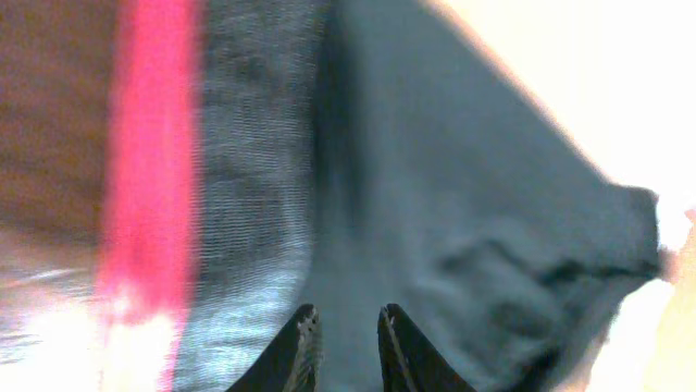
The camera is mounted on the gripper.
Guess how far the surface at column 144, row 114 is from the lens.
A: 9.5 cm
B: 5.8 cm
A
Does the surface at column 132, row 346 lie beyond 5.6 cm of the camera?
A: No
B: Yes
B
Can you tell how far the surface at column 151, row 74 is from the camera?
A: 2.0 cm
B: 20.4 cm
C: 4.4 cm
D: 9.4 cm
D
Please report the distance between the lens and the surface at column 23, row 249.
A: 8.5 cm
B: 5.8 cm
A
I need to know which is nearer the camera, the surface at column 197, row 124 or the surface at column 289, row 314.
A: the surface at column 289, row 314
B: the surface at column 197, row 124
B
